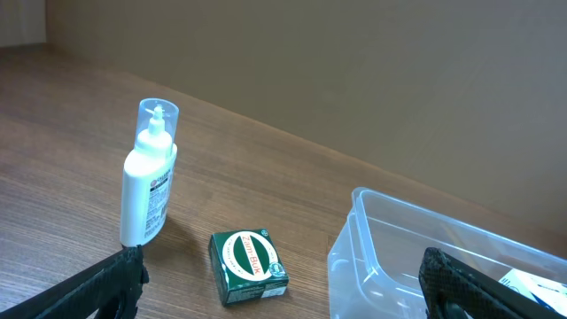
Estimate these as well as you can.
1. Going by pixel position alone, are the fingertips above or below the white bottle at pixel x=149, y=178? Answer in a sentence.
In the image, the fingertips are below the white bottle at pixel x=149, y=178.
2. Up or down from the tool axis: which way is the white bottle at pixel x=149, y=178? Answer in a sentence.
It's down.
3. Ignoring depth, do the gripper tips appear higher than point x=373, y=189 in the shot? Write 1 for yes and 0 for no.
0.
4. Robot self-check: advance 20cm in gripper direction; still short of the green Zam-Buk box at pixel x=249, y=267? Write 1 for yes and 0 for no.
0
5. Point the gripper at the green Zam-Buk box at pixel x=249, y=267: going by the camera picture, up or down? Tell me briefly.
Down, in the camera frame.
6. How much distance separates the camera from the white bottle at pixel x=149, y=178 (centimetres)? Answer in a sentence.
Its depth is about 23.0cm.
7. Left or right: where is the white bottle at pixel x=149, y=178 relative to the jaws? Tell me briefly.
Left, that's it.
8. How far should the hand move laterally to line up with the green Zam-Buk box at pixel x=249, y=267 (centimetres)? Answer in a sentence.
It comes to 3.2cm left.
